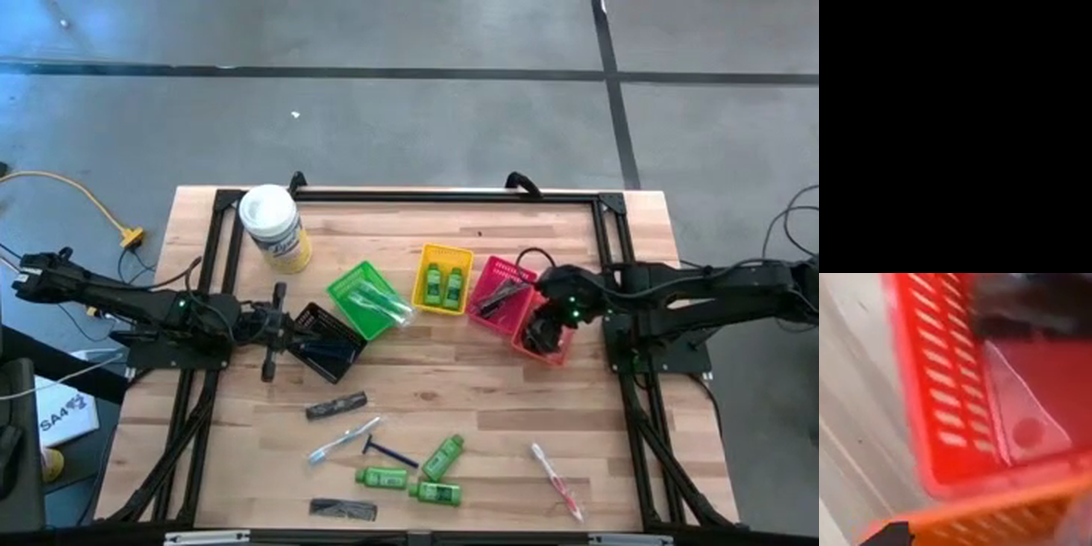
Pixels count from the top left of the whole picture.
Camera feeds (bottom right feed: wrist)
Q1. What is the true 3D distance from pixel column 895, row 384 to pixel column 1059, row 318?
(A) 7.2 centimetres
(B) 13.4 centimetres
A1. (A) 7.2 centimetres

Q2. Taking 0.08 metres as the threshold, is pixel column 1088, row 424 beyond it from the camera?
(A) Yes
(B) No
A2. (A) Yes

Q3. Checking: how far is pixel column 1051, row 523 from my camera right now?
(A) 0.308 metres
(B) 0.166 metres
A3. (B) 0.166 metres

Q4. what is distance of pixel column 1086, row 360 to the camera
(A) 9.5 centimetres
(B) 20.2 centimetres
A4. (B) 20.2 centimetres

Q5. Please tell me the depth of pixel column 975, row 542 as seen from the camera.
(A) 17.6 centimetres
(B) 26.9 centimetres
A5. (A) 17.6 centimetres

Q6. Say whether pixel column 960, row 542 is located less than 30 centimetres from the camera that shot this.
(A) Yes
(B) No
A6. (A) Yes

